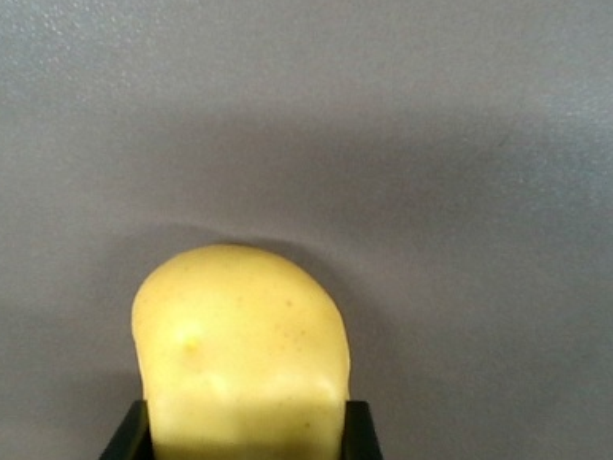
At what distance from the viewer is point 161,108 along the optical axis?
158mm

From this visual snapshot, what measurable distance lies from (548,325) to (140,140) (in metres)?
0.12

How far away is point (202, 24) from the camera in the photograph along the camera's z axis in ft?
0.51

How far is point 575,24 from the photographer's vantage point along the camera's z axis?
158 mm

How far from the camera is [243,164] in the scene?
16.2 centimetres

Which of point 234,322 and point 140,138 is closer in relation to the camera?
point 234,322

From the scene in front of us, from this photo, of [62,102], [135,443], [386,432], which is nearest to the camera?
[135,443]

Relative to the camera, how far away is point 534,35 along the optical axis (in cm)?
15.8

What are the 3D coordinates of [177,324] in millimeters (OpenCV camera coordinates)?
(-29, 21, 139)

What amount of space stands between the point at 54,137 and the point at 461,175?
10.7 cm

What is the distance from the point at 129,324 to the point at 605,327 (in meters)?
0.13

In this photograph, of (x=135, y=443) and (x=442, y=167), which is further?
(x=442, y=167)

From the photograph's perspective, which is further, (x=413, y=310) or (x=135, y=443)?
(x=413, y=310)

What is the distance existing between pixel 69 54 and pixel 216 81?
38 mm

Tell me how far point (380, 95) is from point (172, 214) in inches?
2.48

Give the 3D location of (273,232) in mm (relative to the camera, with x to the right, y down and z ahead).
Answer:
(-9, 1, 166)

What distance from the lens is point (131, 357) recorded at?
0.17 meters

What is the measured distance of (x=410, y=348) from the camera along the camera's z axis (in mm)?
175

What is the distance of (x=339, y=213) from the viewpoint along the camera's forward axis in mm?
166

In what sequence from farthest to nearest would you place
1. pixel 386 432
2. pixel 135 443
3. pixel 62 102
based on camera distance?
pixel 386 432, pixel 62 102, pixel 135 443

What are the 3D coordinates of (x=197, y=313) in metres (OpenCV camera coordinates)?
(-0.025, 0.019, 0.139)

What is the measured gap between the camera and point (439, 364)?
176 mm
